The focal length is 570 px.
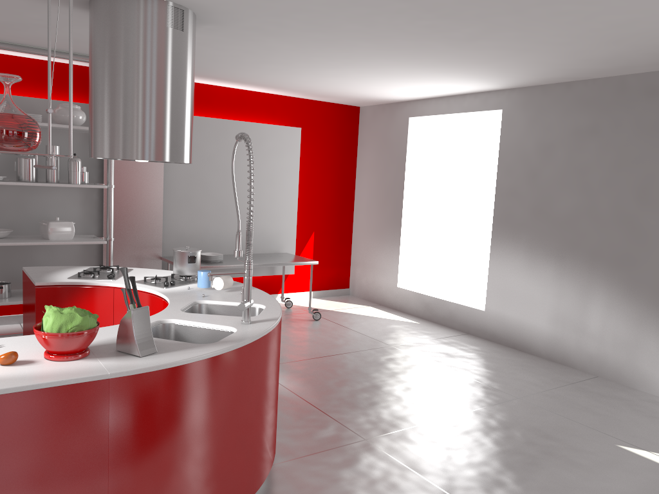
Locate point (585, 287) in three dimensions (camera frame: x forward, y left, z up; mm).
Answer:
(5106, -2294, -360)

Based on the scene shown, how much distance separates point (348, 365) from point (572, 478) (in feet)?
7.07

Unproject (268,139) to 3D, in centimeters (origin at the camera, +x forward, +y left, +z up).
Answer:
(670, 71, 126)

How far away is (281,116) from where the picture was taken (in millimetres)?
7090

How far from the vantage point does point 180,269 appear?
3737 millimetres

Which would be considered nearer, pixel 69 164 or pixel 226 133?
pixel 69 164

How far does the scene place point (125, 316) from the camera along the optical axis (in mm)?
2202

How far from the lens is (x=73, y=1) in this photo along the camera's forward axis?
3521 millimetres

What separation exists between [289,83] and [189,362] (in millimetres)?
4545

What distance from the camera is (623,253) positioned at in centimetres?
482

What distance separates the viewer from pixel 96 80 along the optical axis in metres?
3.44

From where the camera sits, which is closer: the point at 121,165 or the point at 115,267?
the point at 115,267

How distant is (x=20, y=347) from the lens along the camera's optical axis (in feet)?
7.30

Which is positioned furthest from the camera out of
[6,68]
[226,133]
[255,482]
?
[226,133]

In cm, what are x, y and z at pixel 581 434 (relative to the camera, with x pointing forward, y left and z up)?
(381, -168, -125)

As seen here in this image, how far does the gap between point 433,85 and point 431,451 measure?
147 inches

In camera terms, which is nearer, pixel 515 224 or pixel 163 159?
pixel 163 159

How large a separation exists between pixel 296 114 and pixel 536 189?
3.16 m

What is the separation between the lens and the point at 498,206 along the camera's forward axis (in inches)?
232

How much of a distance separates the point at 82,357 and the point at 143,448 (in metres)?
0.41

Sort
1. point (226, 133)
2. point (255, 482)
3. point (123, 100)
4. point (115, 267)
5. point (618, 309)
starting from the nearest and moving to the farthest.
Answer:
1. point (255, 482)
2. point (123, 100)
3. point (115, 267)
4. point (618, 309)
5. point (226, 133)

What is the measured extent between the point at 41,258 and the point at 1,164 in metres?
0.93

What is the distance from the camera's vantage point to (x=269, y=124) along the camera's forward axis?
668cm
